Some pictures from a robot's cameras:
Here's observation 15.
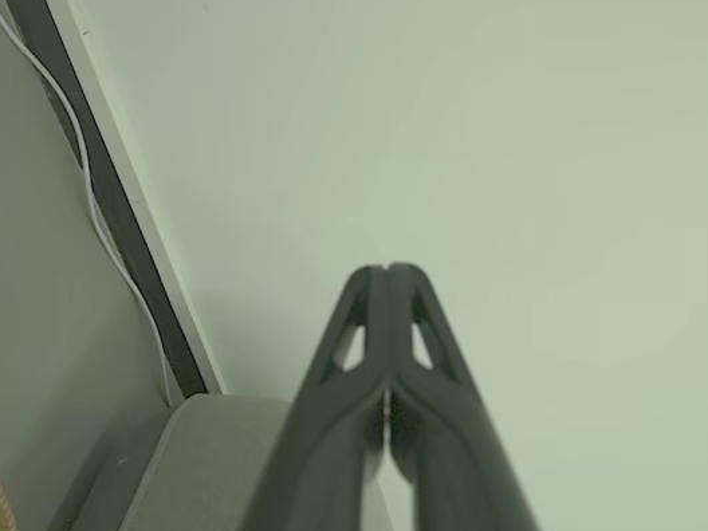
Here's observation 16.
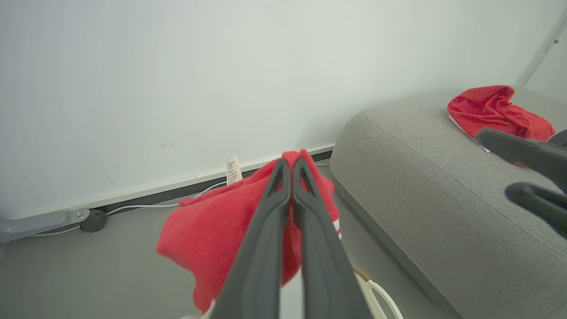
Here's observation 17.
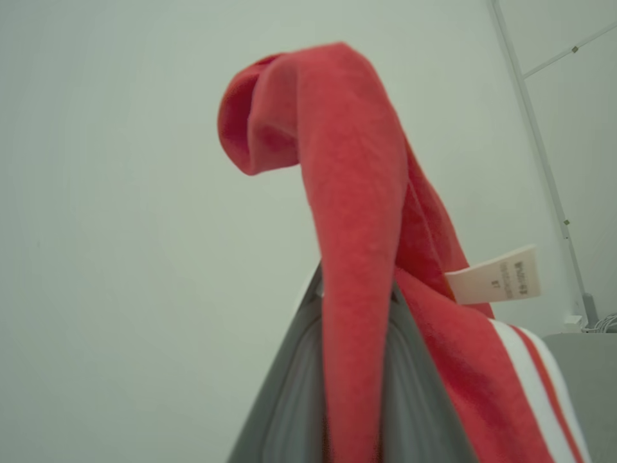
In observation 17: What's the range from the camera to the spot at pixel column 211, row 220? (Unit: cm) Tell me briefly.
About 50.7 centimeters.
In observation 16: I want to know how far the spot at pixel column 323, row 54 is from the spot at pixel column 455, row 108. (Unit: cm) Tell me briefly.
roughly 35.2 centimeters
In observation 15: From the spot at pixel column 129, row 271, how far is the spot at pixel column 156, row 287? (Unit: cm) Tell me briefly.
My estimate is 3.9 centimeters.
